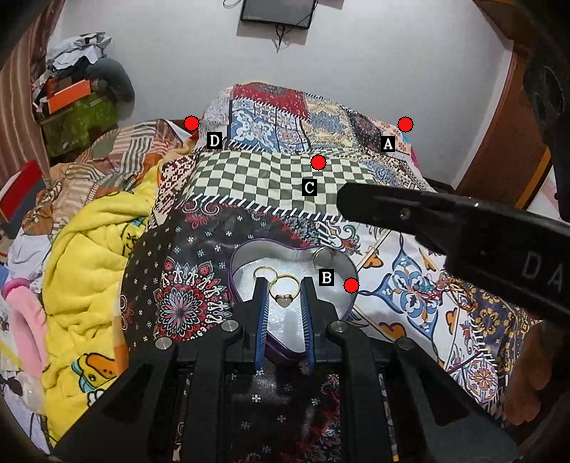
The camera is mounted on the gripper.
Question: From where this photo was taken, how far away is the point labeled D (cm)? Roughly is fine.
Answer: 74cm.

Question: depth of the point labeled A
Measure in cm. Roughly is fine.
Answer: 143cm.

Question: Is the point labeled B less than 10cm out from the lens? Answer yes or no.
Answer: No.

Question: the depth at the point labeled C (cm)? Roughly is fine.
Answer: 31cm.

